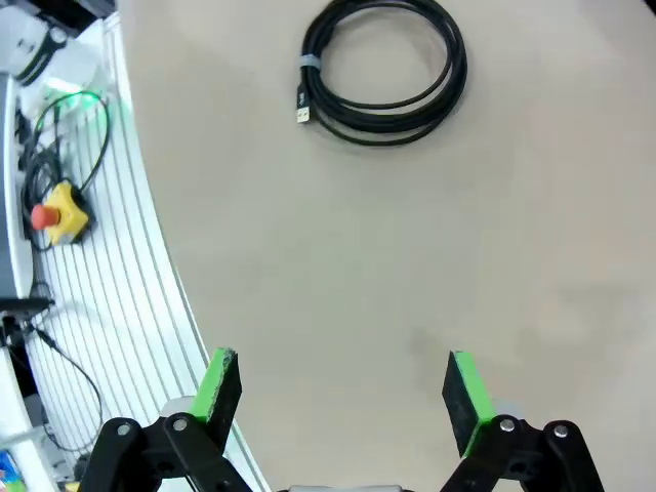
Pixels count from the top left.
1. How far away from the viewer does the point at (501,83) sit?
~272 millimeters.
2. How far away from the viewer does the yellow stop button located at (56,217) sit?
~474 millimeters.
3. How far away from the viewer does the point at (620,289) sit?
~242 millimeters.
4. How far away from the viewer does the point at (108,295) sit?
~522 millimeters.
